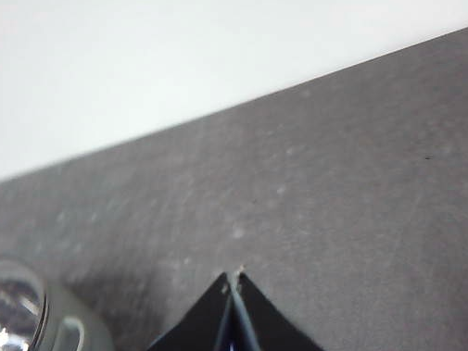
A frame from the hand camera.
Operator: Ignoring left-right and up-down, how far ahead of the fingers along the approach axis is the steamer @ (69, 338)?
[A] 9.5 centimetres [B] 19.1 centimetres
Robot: [B]
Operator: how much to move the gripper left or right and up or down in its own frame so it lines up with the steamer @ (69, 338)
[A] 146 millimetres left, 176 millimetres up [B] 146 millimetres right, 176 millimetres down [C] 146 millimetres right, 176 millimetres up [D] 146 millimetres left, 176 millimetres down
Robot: [D]
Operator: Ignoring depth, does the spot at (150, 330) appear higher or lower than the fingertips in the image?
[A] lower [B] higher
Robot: [A]
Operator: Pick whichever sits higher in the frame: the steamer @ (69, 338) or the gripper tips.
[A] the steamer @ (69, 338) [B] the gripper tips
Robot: [B]
